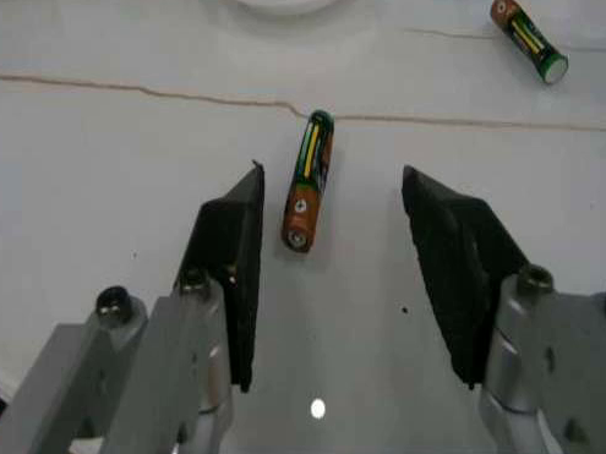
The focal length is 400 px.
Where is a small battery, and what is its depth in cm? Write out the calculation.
Pixel: (307, 181)
Endpoints: (292, 177), (325, 184)
Size in pixels = √((325 - 292)² + (184 - 177)²) = 34 px
True size ≈ 1.1 cm
Depth = focal length × true size / size in pixels = 400 × 1.1 / 34 = 12.9 cm
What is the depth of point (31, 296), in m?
0.12
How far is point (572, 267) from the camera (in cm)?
11.0
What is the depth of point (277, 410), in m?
0.10
